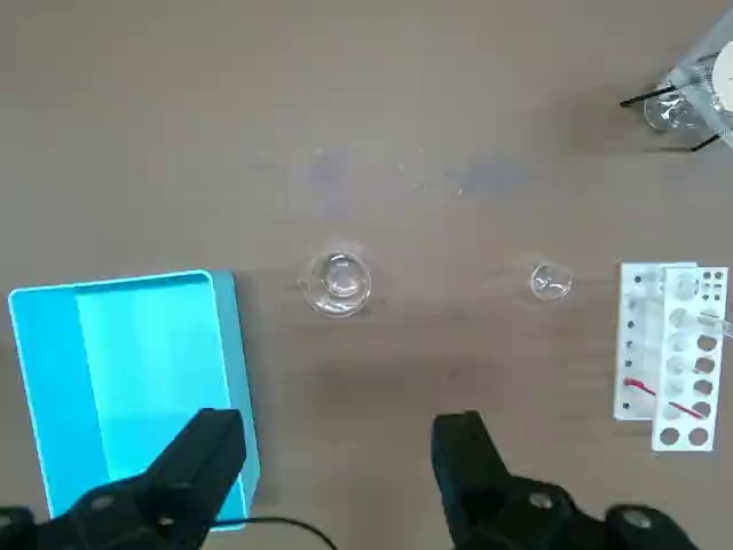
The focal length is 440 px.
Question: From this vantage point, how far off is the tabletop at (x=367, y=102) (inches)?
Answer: 22.7 inches.

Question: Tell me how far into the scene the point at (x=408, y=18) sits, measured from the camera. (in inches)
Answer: 22.2 inches.

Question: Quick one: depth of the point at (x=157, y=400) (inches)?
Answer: 24.6 inches.

